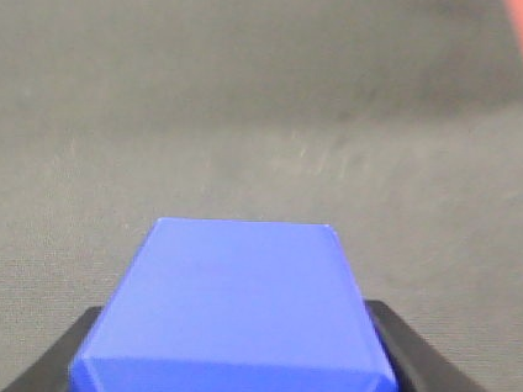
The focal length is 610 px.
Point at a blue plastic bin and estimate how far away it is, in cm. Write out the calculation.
Location: (234, 342)
Edges: (72, 365), (391, 365)
Apparent size = 391 − 72 = 319 px
Real size ≈ 4.7 cm
Distance from the camera = focal length × real size / apparent size = 610 × 4.7 / 319 = 9.0 cm
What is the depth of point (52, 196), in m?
0.538
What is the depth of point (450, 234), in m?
0.489
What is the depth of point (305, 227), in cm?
14.1
